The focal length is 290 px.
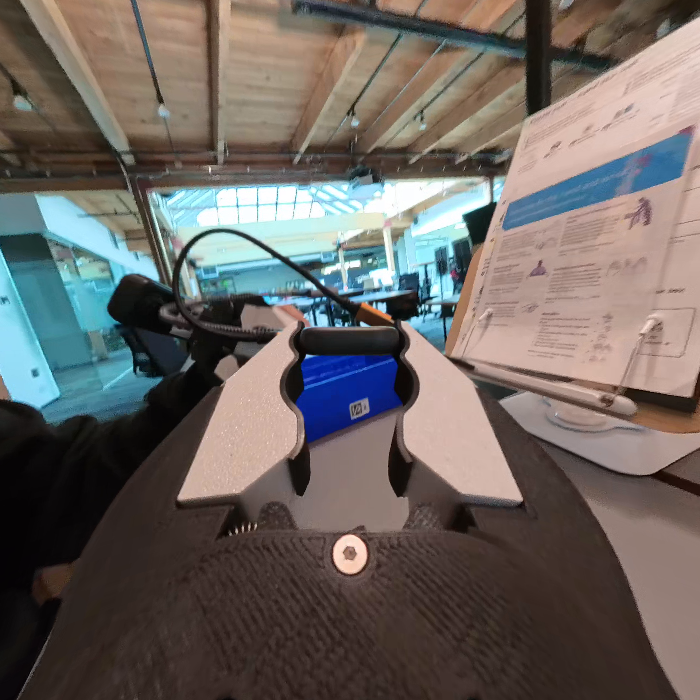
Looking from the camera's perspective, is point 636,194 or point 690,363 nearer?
point 690,363

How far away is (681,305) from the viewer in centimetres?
27.0

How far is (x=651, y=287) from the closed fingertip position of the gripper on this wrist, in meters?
0.33

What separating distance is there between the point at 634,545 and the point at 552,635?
12.87 inches

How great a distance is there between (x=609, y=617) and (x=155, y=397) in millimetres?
422

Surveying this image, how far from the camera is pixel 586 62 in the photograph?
3.47 meters

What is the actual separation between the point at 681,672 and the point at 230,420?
0.30 metres

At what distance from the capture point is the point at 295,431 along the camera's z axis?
76 mm

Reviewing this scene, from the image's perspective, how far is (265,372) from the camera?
9.7cm

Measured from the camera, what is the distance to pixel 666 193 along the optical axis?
300mm

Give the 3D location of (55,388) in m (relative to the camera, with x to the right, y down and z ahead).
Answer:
(-4.447, 0.587, 4.442)

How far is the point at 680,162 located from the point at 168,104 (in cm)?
501.7

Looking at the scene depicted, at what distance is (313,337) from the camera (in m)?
0.12

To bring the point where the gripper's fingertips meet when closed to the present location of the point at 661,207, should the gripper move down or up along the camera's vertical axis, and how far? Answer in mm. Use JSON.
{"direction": "up", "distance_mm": 131}

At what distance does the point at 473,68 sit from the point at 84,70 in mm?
4385

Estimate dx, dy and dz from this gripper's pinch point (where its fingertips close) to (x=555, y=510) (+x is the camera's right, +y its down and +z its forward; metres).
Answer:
(0.042, 0.047, -0.093)

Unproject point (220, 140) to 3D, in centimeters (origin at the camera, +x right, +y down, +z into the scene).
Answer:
(-176.2, -284.3, 399.3)

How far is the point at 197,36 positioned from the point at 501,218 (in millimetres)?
3942

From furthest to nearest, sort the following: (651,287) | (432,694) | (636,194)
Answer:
(636,194) → (651,287) → (432,694)

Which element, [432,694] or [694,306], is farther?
[694,306]

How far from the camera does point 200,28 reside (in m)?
2.69

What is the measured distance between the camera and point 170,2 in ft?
7.95

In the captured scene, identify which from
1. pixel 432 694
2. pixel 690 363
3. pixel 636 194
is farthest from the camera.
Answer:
pixel 636 194

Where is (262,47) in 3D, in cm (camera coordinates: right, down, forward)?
(-90.0, -311.2, 302.6)

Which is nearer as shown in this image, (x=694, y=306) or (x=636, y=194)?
(x=694, y=306)

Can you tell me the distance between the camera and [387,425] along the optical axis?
0.53 metres

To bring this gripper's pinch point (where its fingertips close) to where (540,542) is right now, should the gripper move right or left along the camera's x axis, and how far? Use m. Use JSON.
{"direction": "right", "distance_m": 0.036}
